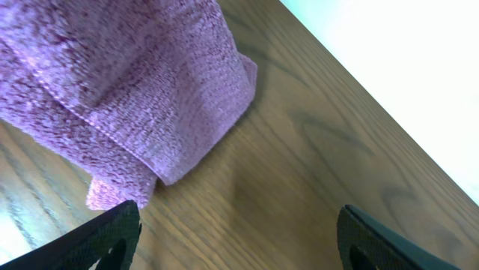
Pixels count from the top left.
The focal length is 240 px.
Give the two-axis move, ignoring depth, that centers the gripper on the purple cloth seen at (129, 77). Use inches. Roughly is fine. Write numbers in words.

Left two inches, then up two inches

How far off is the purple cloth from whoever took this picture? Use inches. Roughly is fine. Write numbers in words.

Four inches

